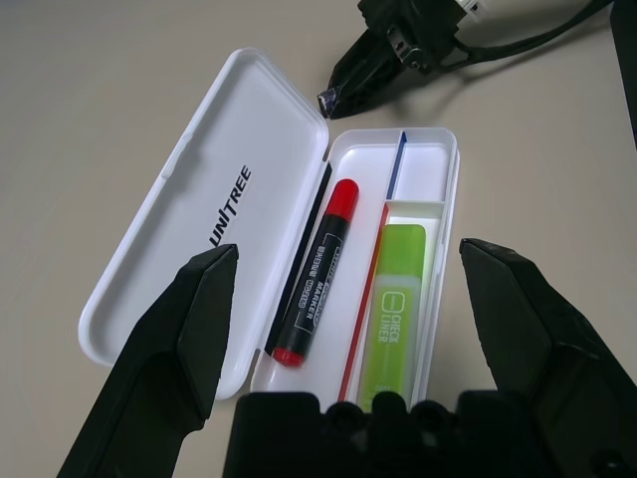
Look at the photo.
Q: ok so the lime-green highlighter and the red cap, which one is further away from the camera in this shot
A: the red cap
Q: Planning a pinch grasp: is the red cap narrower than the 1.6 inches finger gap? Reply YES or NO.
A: YES
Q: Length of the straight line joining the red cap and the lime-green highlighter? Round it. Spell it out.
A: three inches
